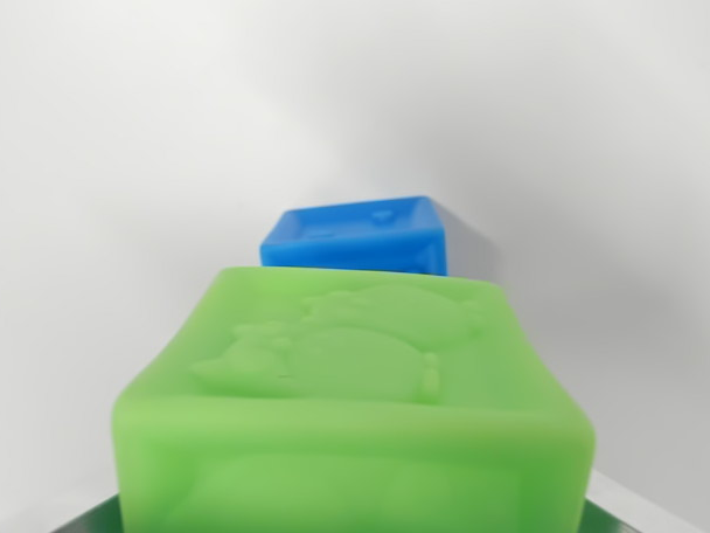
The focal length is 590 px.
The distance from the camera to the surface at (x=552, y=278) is 22.5 cm.
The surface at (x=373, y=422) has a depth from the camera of 7.0 cm.
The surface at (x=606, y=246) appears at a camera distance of 22.2 cm.
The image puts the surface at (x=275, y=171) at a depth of 21.8 cm.
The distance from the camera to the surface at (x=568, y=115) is 21.0 cm.
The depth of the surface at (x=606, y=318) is 22.9 cm.
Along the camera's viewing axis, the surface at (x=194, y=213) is 22.3 cm out.
